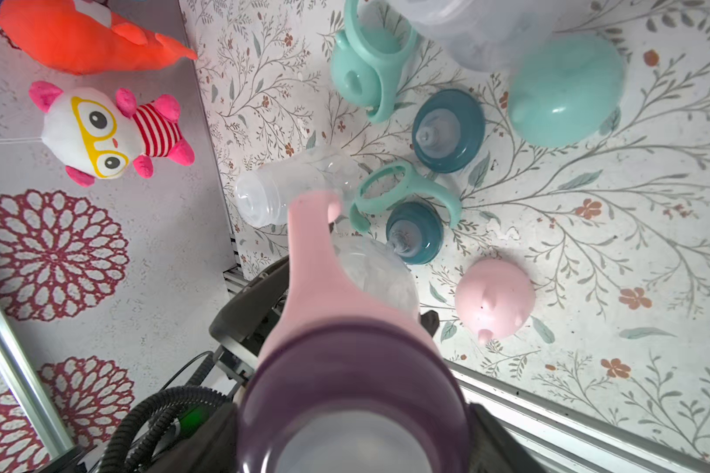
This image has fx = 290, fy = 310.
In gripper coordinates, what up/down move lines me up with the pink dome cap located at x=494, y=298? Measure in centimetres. Down by 5.7 centimetres
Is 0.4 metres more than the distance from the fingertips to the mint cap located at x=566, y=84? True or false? True
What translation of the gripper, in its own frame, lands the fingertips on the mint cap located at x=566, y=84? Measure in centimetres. Right by 12.9 centimetres, then up by 9.5 centimetres, then forward by 14.2 centimetres
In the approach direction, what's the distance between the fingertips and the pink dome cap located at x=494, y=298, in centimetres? 15.0 centimetres
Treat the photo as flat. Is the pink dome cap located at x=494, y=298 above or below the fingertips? Above
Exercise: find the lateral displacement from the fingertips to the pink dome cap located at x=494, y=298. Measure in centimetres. Right by 12.1 centimetres
